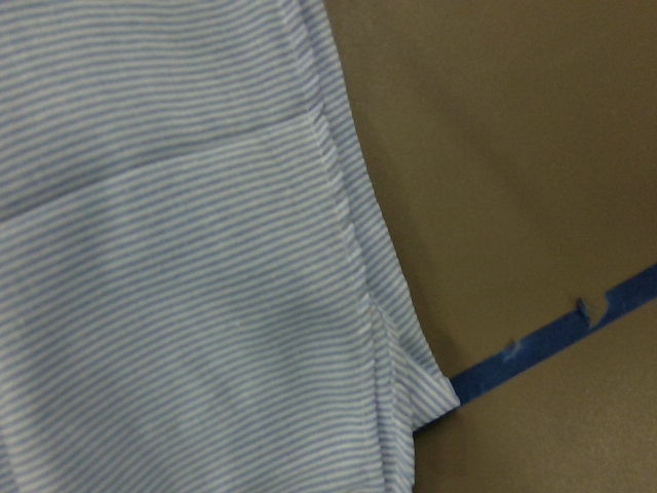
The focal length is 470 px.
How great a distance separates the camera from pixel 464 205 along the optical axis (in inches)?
6.29

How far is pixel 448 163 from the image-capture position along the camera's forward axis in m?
0.16

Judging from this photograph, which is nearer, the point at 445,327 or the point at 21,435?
the point at 21,435

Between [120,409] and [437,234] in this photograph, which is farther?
[437,234]

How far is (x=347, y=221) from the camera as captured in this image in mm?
150

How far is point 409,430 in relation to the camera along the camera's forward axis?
0.492ft

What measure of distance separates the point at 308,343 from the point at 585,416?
0.10 meters

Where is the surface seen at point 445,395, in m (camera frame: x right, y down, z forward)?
(0.037, 0.049, 0.154)

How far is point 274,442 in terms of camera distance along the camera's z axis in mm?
147

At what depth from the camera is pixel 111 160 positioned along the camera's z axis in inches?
5.25

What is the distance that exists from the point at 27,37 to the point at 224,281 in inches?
3.37

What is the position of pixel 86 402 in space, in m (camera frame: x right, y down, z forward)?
(-0.068, 0.044, 0.132)

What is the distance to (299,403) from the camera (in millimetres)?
149

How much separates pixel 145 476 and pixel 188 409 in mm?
22

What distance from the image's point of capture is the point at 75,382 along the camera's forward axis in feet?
0.43

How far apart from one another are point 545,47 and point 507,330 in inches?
3.75

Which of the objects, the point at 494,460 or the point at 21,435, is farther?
the point at 494,460

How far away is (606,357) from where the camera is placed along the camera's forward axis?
0.518 ft

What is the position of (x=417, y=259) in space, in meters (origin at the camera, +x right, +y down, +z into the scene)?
(0.030, 0.005, 0.160)

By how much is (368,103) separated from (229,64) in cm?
4.6

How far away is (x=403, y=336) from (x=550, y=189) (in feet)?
0.23
